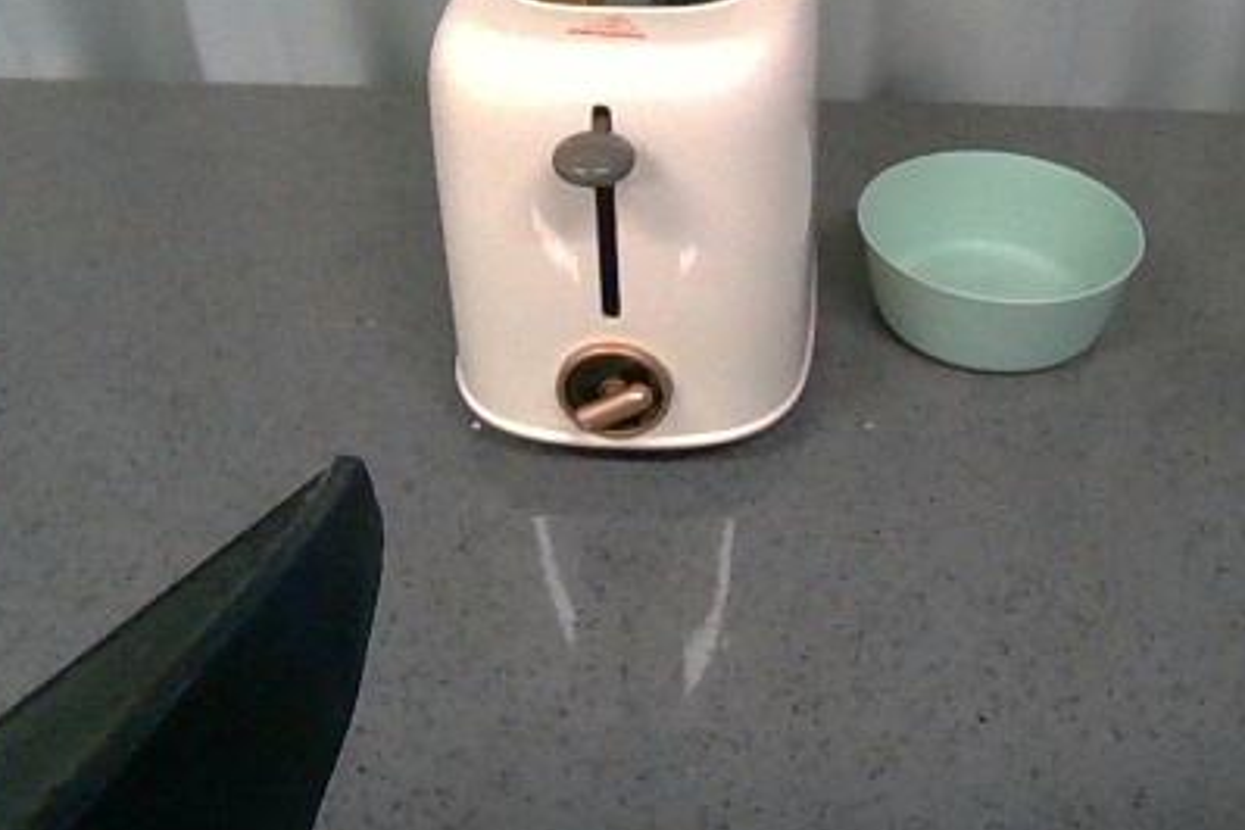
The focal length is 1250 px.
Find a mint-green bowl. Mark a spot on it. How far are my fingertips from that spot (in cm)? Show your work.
Where the fingertips would meet: pixel (863, 510), depth: about 10.2 cm
Mint-green bowl: pixel (1000, 254), depth: about 57.9 cm
Ahead = object depth - fingertip depth = 57.9 - 10.2 = 47.7 cm
Right of the fingertips: about 10.5 cm
Down from the fingertips: about -1.9 cm
Distance = sqrt(ahead^2 + right^2 + down^2) = sqrt(47.7^2 + 10.5^2 + (-1.9)^2) = 48.9 cm
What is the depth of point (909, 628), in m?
0.396
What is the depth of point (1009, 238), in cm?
58.1
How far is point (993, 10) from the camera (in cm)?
70.6
